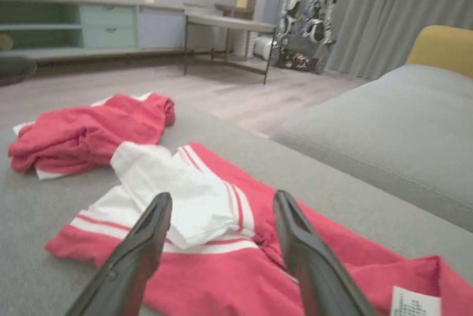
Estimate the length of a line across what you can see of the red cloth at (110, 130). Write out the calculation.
Real size ≈ 22.9 cm
Edges: (9, 156), (174, 114)
Apparent size = √((174 - 9)² + (156 - 114)²) = 170 px
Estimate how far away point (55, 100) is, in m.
1.453
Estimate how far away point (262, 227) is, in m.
0.208
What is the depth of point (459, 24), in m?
2.442
